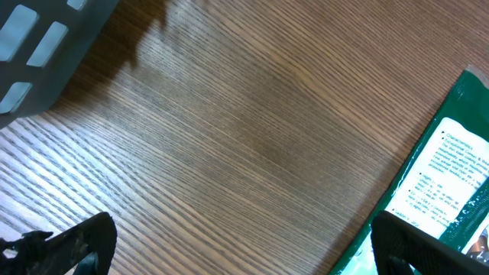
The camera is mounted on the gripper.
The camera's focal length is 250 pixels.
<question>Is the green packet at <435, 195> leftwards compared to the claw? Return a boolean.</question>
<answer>false</answer>
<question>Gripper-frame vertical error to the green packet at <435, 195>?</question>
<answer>1.9 in down</answer>
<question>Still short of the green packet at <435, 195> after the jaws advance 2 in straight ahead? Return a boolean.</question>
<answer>true</answer>
